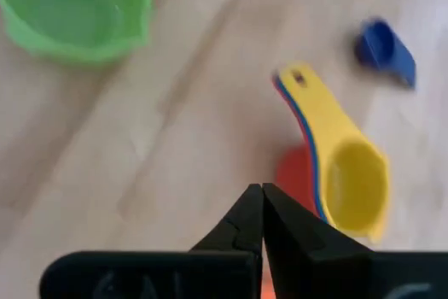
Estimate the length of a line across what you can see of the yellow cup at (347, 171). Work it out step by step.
Physical size: about 12.6 cm
Endpoints: (315, 73), (369, 238)
Size in the image = sqrt((369 - 315)^2 + (238 - 73)^2) = 174 px
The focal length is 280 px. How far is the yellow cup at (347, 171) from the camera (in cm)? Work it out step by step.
Depth = focal length * physical size / size in the image = 280 * 12.6 / 174 = 20.3 cm
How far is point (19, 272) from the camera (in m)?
0.151
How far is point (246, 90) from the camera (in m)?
0.232
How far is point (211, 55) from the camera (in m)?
0.219
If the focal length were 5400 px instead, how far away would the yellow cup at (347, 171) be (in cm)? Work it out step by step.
Depth = focal length * physical size / size in the image = 5400 * 12.6 / 174 = 391.0 cm
